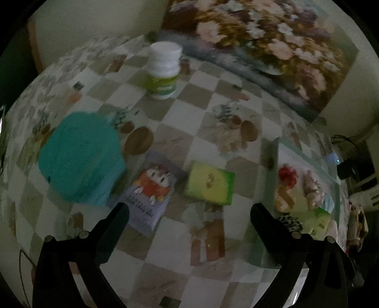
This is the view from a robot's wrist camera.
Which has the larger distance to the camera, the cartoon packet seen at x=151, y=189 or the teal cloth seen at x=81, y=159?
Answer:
cartoon packet
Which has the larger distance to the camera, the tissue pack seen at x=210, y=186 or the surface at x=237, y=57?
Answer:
surface at x=237, y=57
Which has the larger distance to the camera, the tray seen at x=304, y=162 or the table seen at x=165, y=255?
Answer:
tray
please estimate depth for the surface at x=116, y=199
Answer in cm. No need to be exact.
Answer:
17
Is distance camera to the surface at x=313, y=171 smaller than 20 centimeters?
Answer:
no
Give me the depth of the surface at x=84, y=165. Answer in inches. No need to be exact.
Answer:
4
